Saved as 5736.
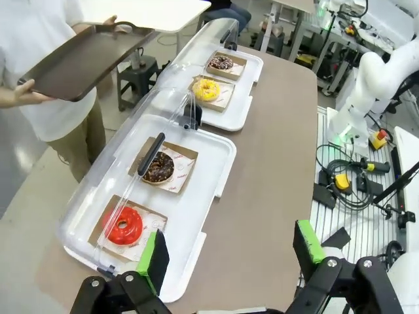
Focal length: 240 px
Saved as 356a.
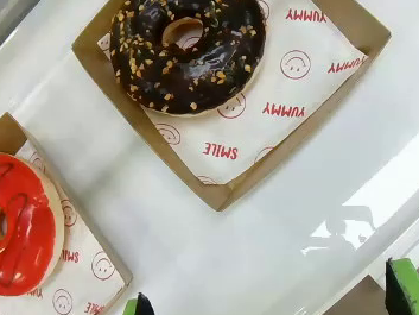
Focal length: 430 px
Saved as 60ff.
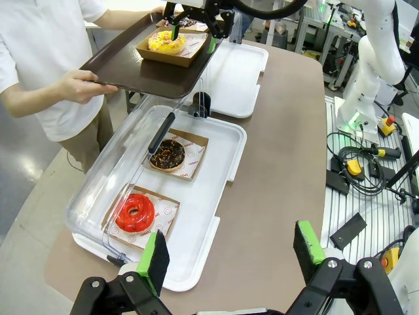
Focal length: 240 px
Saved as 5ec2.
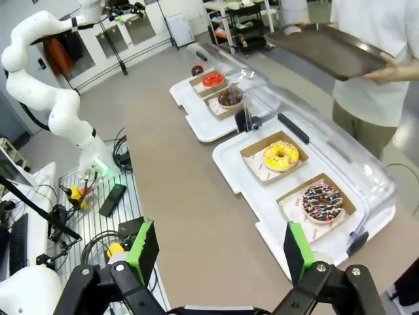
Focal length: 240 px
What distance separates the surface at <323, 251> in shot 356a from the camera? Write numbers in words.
Two hundred thirty-four millimetres
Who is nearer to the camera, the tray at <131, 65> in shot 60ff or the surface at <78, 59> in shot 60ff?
The tray at <131, 65> in shot 60ff
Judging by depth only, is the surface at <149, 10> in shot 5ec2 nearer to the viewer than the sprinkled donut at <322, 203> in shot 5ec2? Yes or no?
No
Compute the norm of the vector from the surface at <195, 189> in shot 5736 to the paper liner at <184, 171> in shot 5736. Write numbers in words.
Fifty-four millimetres
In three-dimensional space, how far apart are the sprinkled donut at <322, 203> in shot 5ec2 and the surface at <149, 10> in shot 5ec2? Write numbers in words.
Four thousand two hundred thirty millimetres
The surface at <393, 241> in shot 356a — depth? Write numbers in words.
Two hundred twenty-one millimetres
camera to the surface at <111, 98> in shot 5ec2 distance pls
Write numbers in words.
Three thousand two hundred ninety millimetres
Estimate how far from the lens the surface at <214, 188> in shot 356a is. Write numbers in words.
Two hundred forty-six millimetres
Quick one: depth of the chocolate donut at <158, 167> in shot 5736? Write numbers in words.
Six hundred four millimetres
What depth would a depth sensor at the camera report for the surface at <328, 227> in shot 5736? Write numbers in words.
Seven hundred forty-nine millimetres
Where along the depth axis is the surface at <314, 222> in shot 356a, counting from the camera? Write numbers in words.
Two hundred thirty-seven millimetres
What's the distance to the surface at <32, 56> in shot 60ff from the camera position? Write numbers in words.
Four hundred seventy-seven millimetres
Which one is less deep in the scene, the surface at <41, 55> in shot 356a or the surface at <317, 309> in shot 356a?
The surface at <317, 309> in shot 356a
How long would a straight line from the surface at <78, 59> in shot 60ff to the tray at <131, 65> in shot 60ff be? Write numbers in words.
Two hundred forty-three millimetres
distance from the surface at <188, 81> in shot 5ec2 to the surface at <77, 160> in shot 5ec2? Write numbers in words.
Two thousand one hundred seventy-three millimetres
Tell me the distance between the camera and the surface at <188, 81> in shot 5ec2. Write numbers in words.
One thousand twelve millimetres
